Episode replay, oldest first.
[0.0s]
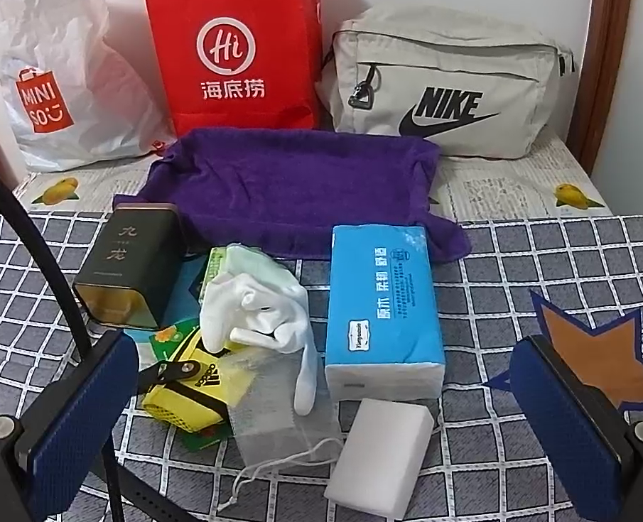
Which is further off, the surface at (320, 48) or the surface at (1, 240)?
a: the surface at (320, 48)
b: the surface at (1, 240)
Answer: a: the surface at (320, 48)
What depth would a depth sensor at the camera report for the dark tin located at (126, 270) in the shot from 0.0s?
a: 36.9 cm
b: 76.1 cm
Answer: a: 36.9 cm
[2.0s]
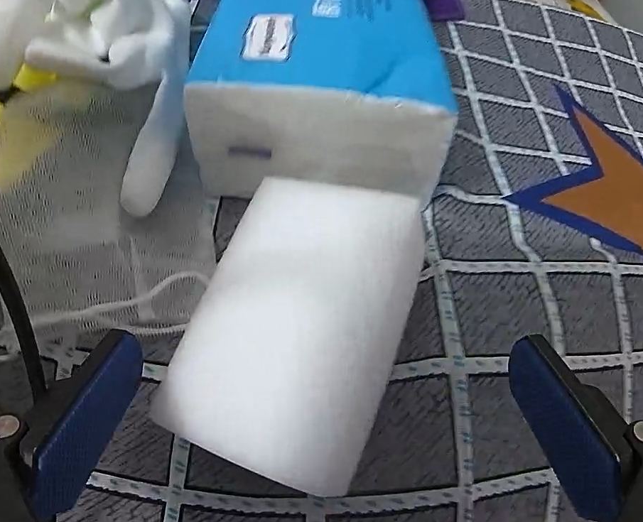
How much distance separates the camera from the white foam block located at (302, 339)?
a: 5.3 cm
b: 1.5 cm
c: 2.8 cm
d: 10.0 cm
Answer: d: 10.0 cm
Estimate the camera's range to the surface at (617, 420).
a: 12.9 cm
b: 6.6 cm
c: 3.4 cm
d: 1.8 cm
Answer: b: 6.6 cm
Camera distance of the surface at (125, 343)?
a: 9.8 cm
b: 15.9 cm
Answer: a: 9.8 cm
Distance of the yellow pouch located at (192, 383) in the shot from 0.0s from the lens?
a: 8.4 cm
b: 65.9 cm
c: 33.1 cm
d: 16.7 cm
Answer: c: 33.1 cm
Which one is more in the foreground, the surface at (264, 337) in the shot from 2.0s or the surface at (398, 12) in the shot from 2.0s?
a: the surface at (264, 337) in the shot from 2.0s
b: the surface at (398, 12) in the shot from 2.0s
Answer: a: the surface at (264, 337) in the shot from 2.0s
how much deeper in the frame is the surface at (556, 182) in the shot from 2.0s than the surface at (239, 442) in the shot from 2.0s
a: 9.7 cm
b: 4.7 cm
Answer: a: 9.7 cm
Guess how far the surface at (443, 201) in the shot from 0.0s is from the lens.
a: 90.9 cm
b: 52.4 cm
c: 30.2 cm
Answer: b: 52.4 cm
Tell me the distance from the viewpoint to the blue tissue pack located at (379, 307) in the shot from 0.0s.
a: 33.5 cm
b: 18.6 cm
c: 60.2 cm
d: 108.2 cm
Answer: a: 33.5 cm
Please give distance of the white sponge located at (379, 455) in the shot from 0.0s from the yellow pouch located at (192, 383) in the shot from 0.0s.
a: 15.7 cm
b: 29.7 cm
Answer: a: 15.7 cm
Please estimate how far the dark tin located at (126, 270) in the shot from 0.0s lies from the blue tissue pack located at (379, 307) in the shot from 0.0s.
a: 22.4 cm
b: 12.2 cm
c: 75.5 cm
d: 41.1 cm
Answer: a: 22.4 cm
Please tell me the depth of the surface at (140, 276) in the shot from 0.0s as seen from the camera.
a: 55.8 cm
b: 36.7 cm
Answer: b: 36.7 cm
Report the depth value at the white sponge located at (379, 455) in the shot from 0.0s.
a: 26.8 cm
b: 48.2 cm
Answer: a: 26.8 cm
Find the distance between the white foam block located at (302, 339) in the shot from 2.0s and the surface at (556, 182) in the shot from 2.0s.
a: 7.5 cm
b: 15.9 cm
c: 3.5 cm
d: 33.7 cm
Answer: b: 15.9 cm
